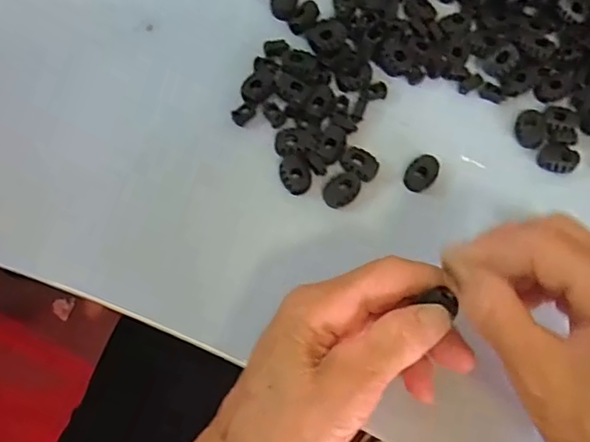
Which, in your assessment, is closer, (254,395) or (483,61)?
(254,395)

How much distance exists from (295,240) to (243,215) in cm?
3.3

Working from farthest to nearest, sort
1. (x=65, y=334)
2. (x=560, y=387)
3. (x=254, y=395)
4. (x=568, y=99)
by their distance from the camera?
(x=65, y=334)
(x=568, y=99)
(x=254, y=395)
(x=560, y=387)

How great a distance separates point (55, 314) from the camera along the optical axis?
0.99 m

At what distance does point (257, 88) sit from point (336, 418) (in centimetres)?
19.5

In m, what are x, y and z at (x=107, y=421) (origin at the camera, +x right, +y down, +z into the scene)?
(-0.145, 0.155, 0.445)

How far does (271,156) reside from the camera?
1.081ft

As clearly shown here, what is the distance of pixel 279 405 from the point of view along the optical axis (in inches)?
8.89

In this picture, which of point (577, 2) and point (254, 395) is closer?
point (254, 395)

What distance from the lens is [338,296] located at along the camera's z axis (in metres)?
0.25

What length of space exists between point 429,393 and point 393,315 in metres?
0.05

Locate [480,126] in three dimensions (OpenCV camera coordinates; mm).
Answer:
(111, -56, 342)

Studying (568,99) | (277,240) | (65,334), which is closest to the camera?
(277,240)

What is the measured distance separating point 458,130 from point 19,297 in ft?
3.05

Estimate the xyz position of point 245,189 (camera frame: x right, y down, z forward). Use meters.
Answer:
(-0.028, -0.018, 0.329)

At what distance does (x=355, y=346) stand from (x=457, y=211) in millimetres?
125

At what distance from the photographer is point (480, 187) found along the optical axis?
33.0 centimetres

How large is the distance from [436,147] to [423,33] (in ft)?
0.24

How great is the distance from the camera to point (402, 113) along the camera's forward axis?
13.47 inches

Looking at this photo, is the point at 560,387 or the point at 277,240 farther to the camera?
the point at 277,240

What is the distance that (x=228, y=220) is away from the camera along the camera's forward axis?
1.067 ft

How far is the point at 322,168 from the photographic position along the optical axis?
326 millimetres

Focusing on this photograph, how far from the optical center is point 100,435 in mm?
441
